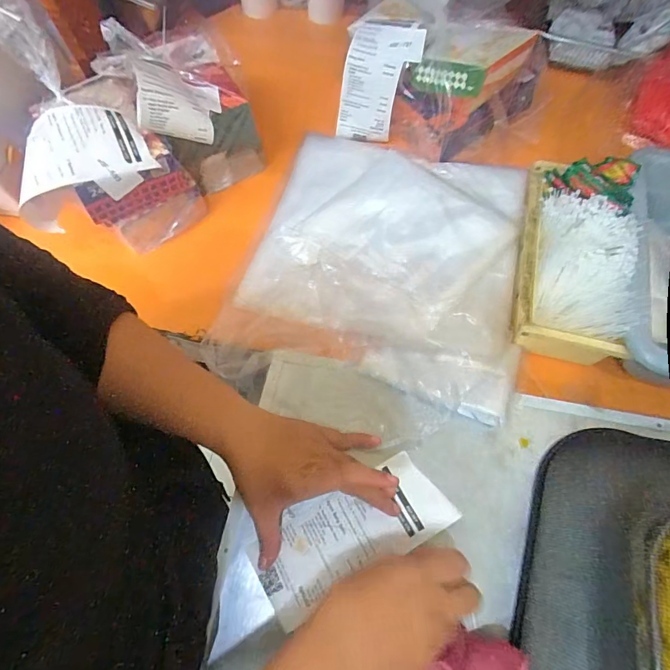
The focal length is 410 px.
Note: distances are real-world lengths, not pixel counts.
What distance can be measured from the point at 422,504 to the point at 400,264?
10.65 inches

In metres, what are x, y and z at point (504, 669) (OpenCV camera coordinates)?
(0.126, 0.248, 0.307)

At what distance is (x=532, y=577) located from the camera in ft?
1.207

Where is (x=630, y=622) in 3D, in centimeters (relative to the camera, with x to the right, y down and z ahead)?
(23.2, 22.5, 32.4)

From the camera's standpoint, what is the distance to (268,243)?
519 millimetres

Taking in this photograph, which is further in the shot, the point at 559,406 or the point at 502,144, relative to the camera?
the point at 502,144

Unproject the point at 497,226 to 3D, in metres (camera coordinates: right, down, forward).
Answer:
(0.201, -0.135, 0.512)

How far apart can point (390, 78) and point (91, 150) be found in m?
0.378

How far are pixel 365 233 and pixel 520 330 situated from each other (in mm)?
221

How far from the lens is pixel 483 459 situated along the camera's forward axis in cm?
40.3

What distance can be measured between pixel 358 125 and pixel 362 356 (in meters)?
0.358

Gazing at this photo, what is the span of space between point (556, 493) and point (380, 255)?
1.034 ft

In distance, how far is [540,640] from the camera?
0.347m

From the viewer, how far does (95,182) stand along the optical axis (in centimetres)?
43.9

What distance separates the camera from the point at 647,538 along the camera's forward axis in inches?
13.44

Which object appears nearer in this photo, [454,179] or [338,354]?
[338,354]

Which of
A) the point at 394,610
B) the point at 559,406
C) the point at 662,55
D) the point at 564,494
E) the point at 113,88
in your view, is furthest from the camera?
the point at 662,55

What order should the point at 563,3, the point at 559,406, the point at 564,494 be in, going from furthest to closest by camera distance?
the point at 563,3 > the point at 559,406 > the point at 564,494

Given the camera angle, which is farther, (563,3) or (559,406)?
(563,3)

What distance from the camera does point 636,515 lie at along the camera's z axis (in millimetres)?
353

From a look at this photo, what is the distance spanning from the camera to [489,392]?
414 millimetres

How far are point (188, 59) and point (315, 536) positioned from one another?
0.582 m

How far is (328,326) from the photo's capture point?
45.7 centimetres
